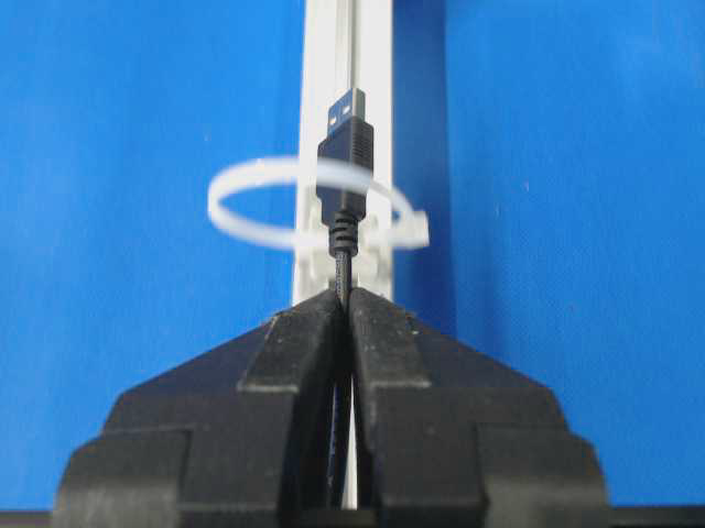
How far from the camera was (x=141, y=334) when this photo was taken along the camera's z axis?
0.228 m

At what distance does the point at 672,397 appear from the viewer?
0.223 metres

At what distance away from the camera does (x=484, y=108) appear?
262 mm

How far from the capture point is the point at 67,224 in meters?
0.242

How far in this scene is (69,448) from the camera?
215 mm

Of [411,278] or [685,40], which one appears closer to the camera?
[411,278]

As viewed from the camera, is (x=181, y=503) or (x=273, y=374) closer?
(x=181, y=503)

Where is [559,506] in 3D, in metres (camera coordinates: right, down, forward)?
(0.023, 0.025, 0.077)

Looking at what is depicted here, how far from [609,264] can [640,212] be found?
24mm

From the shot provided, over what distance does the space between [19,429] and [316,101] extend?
0.139 m

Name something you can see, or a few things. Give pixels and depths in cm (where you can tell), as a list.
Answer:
- plug [345, 147]: 15.6 cm
- thin black wire [345, 237]

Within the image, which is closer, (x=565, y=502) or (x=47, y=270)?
(x=565, y=502)

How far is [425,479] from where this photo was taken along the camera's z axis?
7.8 centimetres

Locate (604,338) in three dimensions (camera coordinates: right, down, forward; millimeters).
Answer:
(82, 21, 230)

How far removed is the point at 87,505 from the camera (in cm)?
7.9

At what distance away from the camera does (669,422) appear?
0.220m

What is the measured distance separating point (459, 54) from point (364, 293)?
15.6 centimetres
